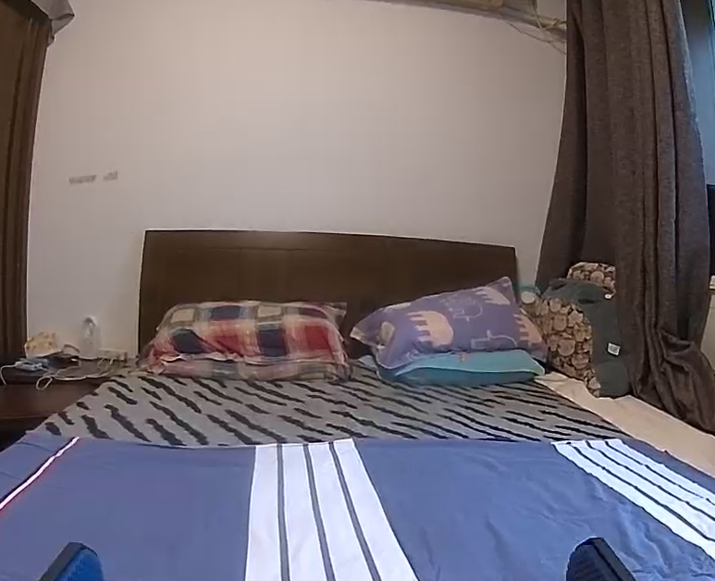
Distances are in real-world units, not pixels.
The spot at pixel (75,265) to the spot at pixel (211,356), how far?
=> 0.85 metres.
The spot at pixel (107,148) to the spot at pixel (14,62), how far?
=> 0.57 metres.
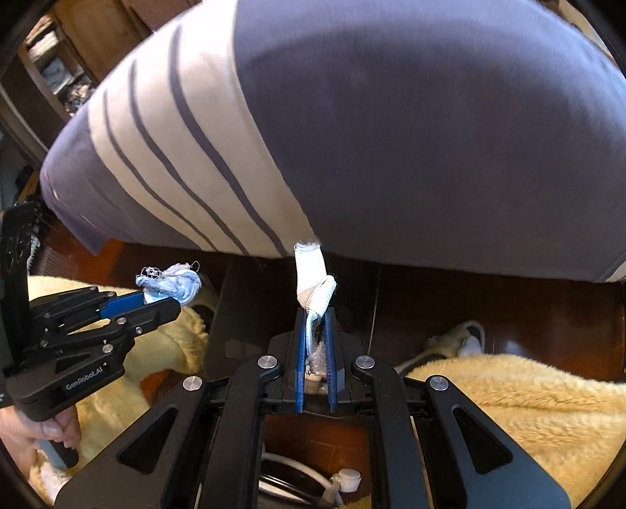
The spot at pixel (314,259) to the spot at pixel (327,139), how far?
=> 0.08 metres.
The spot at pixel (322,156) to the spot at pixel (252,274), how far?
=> 0.23 metres.
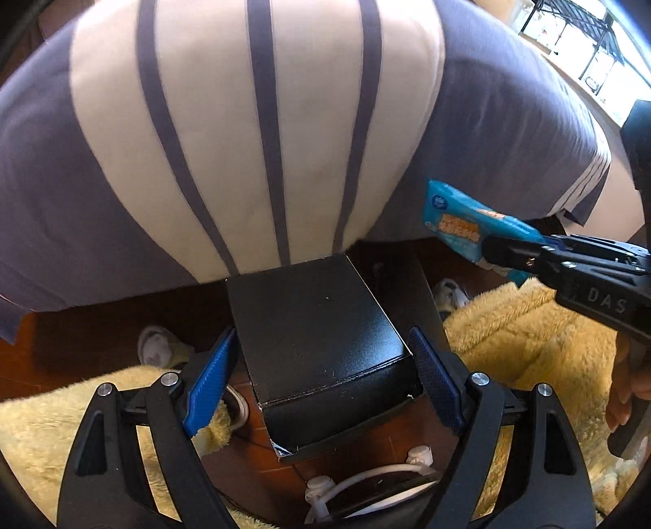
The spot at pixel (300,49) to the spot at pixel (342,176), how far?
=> 0.09 metres.
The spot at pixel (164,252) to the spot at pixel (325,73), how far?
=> 0.17 metres.
